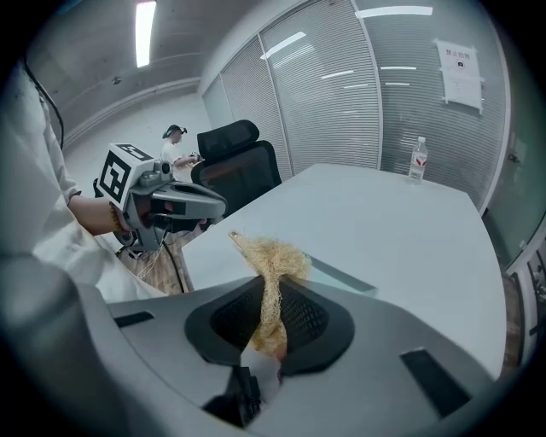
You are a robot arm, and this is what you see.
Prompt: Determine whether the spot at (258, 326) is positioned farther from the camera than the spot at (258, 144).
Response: No

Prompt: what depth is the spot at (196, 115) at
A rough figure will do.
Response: 211 cm

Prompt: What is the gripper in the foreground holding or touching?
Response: It is holding a piece of tan, mesh-like, fuzzy material.

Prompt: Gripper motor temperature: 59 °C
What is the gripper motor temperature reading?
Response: The gripper motor temperature reads 59 °C.

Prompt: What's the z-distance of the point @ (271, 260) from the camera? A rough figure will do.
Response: 11 cm

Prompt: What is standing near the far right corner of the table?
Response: It is a clear plastic bottle with a red and white label.

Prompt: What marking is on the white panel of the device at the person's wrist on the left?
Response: A black and white square marker pattern

